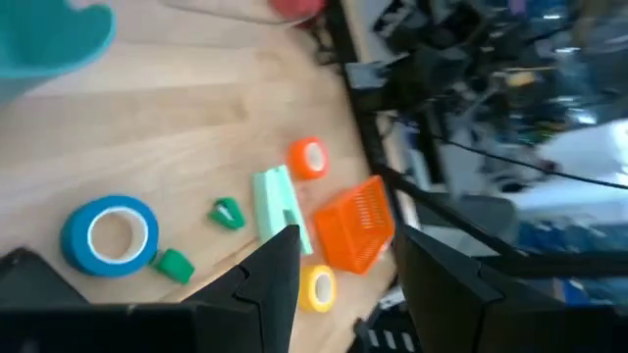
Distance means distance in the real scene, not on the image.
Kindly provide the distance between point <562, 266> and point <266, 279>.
About 60.3 centimetres
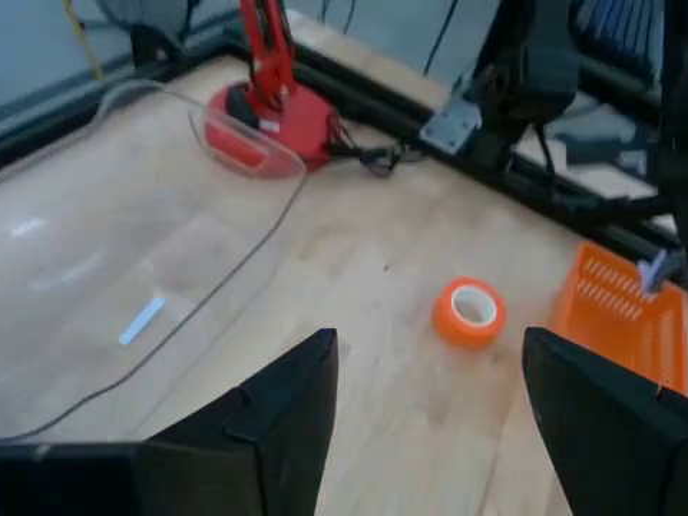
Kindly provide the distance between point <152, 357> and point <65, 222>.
About 15.3 centimetres
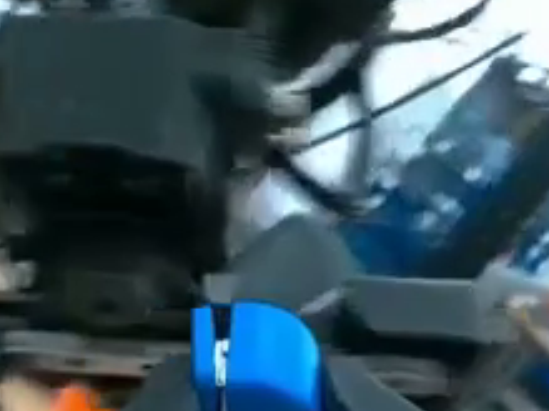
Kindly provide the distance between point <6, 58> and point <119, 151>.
About 3.2 centimetres
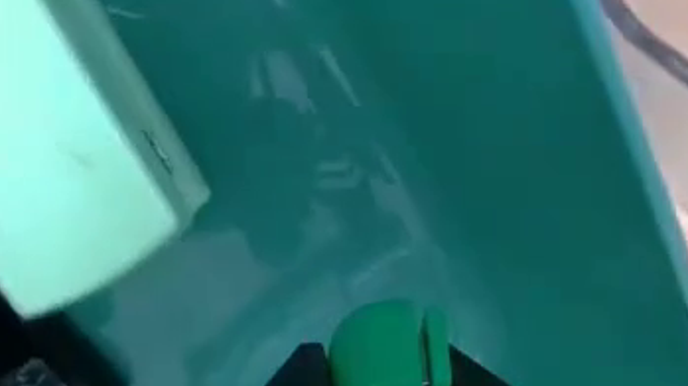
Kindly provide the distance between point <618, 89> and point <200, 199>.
About 8.7 centimetres
